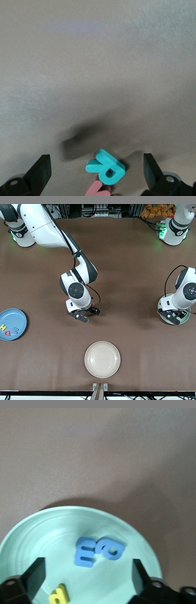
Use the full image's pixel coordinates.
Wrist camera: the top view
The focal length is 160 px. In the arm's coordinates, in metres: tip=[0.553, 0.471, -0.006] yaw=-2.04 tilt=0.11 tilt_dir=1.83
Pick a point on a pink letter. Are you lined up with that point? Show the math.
Pink letter: pixel (98, 189)
Where the gripper would land: (97, 155)
Offset right in the picture ≈ 0.002 m
Offset up in the picture ≈ -0.033 m
Picture right, in the arm's axes = (cos(yaw), sin(yaw)) = (cos(-2.04), sin(-2.04)) = (-0.452, -0.892)
Picture up, in the arm's axes = (-sin(yaw), cos(yaw)) = (0.892, -0.452)
Move = offset right × picture right + offset up × picture up = 0.002 × (-0.452, -0.892) + (-0.033) × (0.892, -0.452) = (-0.030, 0.013) m
New position = tip + move = (0.553, 0.471) + (-0.030, 0.013) = (0.523, 0.484) m
Length of the move = √((-0.030)² + 0.013²) = 0.033 m
Lined up (within 0.02 m)? 0.033 ≥ 0.02, so no
